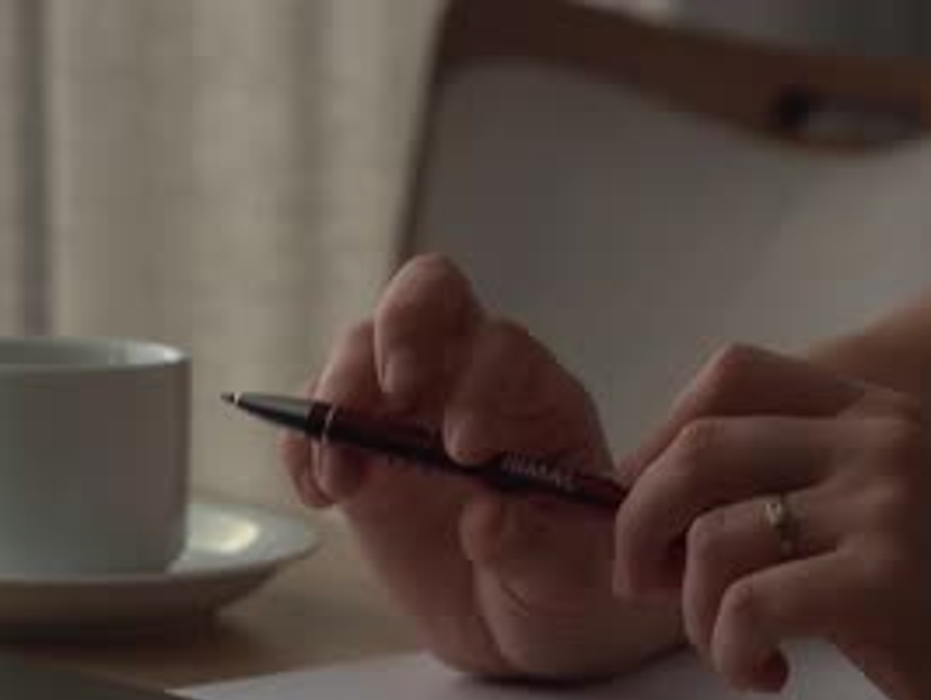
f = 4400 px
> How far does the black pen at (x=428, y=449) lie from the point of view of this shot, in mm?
about 1298 millimeters
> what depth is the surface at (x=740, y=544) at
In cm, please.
about 120.9 centimeters
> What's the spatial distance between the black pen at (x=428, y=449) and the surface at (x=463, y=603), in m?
about 0.079 meters
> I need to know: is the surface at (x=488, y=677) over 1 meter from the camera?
yes
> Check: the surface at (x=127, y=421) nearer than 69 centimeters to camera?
no
